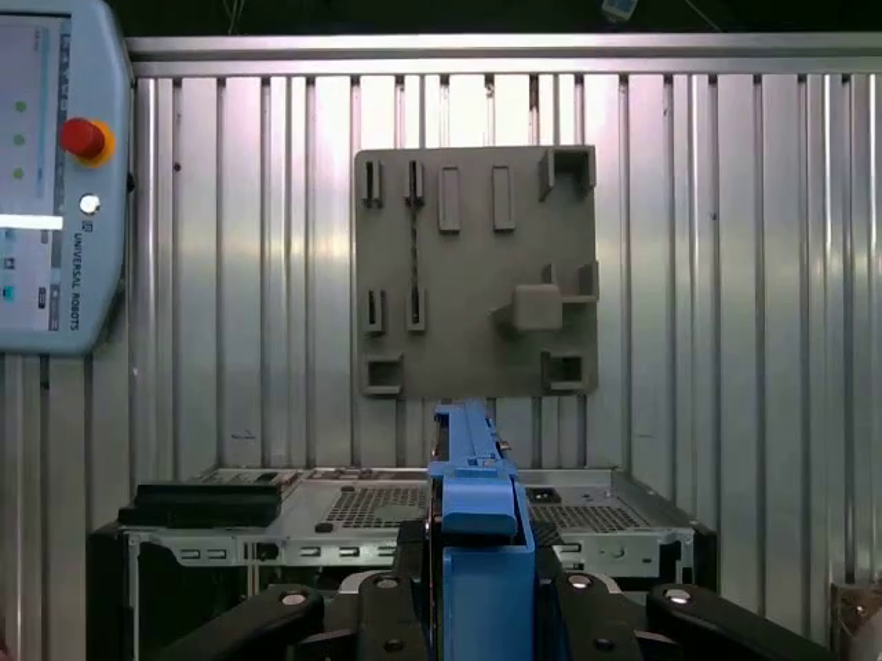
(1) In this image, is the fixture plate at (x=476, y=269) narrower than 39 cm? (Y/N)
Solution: Y
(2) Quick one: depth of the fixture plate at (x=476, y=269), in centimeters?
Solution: The distance between the lens and the fixture plate at (x=476, y=269) is 47.6 cm.
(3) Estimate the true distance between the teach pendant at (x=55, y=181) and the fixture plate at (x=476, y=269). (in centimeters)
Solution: The distance of the teach pendant at (x=55, y=181) from the fixture plate at (x=476, y=269) is about 36.0 cm.
